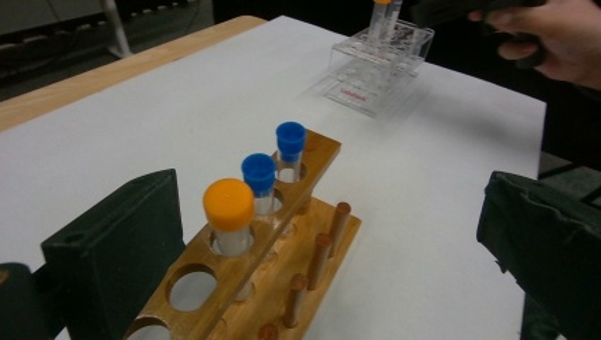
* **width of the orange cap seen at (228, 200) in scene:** 0.02 m
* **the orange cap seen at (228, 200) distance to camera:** 0.13 m
